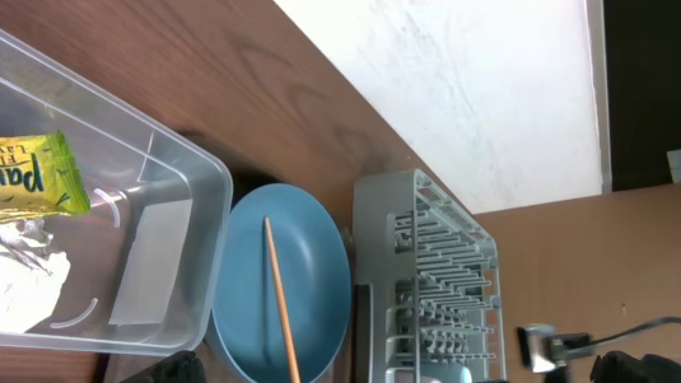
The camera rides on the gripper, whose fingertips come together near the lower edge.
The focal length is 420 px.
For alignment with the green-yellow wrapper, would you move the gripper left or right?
Left
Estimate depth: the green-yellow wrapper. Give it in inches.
Roughly 9 in
